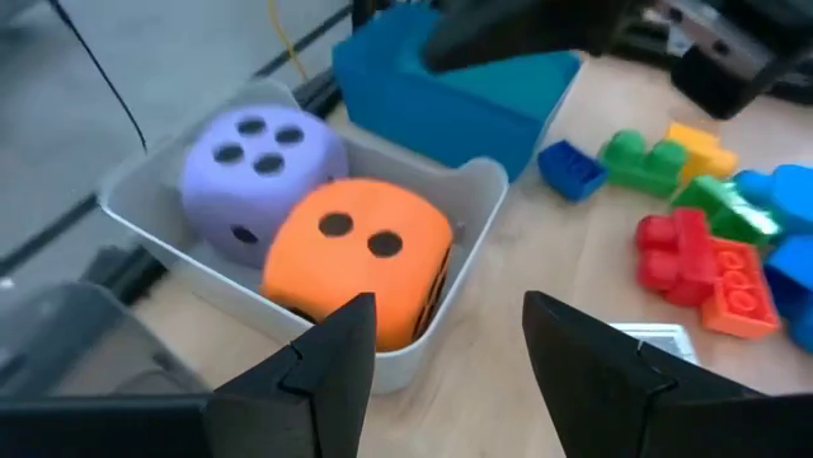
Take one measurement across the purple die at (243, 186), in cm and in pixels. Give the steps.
Actual size ~ 9.8 cm
Opposite edges: (200, 233), (310, 115)
Size in the image = sqrt((310 - 200)**2 + (233 - 115)**2) = 161 px
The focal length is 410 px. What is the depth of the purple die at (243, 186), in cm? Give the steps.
Distance = focal length * actual size / size in the image = 410 * 9.8 / 161 = 25.0 cm
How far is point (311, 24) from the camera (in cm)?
215.4
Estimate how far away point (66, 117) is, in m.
1.707
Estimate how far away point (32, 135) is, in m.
1.633
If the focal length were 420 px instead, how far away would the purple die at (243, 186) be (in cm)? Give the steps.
Distance = focal length * actual size / size in the image = 420 * 9.8 / 161 = 25.6 cm
